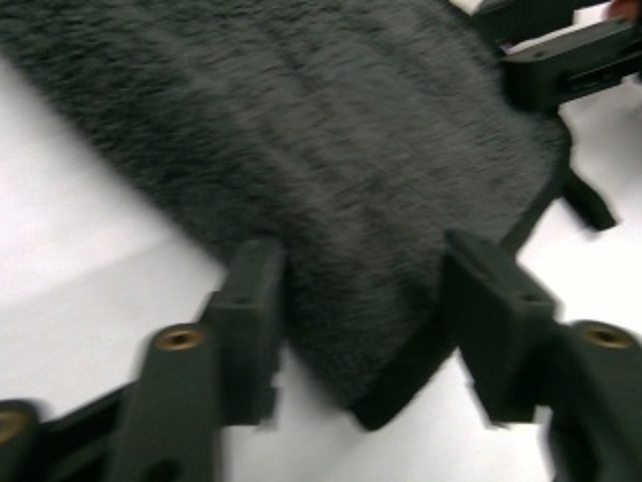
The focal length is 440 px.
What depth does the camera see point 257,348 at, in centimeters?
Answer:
About 7.0 centimeters.
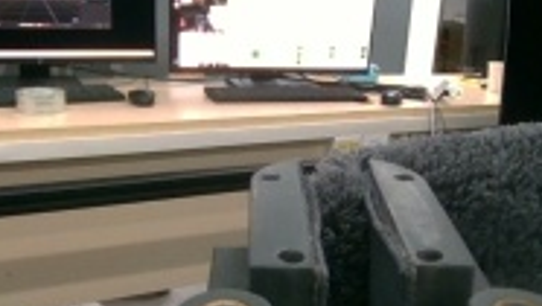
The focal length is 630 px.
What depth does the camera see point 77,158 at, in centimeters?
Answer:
About 127.5 centimeters.
